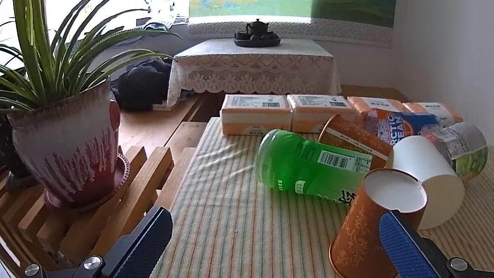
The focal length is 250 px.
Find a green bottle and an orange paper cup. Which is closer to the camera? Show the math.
Green bottle: pixel (290, 162), depth ≈ 25.5 cm
Orange paper cup: pixel (358, 257), depth ≈ 17.1 cm
Comparison: 17.1 < 25.5
Answer: orange paper cup
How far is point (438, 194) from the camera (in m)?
0.21
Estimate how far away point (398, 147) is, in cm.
27.6
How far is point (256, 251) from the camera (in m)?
0.21
